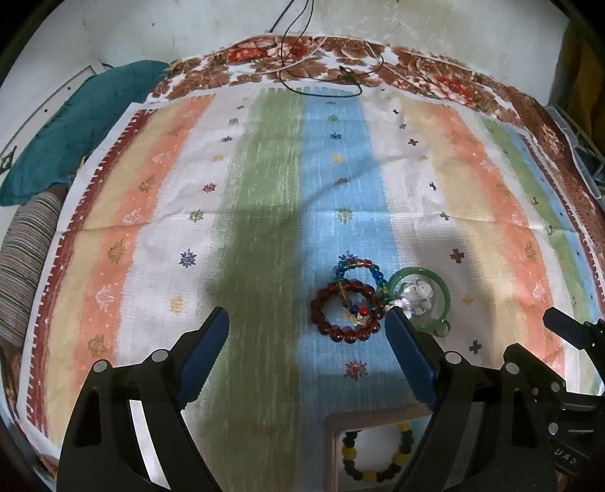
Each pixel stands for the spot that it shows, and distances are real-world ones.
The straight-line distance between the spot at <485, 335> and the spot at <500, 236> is 16.3 centimetres.
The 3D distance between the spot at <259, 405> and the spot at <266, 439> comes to 3.5 centimetres.
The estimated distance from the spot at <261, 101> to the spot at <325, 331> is 46.8 centimetres.
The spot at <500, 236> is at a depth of 26.5 centimetres.
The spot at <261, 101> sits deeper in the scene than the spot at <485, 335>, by 22.6 centimetres.
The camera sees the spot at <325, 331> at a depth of 21.4 centimetres.
